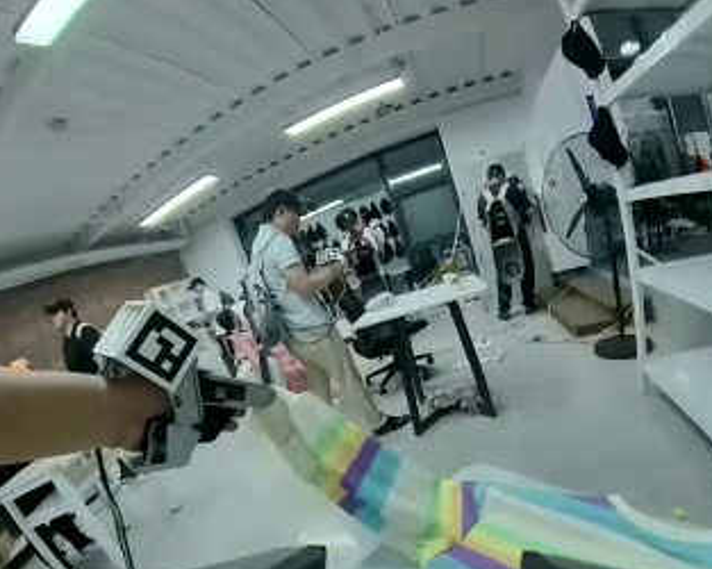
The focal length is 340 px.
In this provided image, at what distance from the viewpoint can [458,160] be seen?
4484 mm

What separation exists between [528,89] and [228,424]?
5.191 metres

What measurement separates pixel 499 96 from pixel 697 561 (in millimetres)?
5198

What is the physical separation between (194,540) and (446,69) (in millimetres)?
4842

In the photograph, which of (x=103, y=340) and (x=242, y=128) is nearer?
(x=103, y=340)

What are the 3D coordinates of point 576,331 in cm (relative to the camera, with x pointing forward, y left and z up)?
(238.6, -173.7, -29.0)

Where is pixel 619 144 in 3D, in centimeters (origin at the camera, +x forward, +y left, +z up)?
(122.1, -105.1, 66.4)

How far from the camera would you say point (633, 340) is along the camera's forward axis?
187.5cm

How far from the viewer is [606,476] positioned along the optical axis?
3.129ft

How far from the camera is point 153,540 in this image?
170.4cm

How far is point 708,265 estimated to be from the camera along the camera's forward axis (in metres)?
1.041

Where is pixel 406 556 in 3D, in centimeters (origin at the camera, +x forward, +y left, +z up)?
(32.4, -5.0, -32.1)

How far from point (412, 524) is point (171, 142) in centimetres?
409.2

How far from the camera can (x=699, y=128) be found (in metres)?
3.509

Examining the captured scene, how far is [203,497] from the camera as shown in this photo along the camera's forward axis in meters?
2.051

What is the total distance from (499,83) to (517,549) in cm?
520.1

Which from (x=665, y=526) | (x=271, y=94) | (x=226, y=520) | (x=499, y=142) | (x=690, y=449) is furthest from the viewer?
(x=499, y=142)

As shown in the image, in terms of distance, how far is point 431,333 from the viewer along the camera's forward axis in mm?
3920

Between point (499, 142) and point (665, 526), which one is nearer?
point (665, 526)

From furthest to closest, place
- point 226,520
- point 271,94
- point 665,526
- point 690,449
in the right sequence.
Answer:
1. point 271,94
2. point 226,520
3. point 690,449
4. point 665,526

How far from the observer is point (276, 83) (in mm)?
3253

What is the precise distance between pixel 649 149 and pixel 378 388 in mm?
4623

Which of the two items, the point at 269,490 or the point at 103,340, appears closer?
the point at 103,340
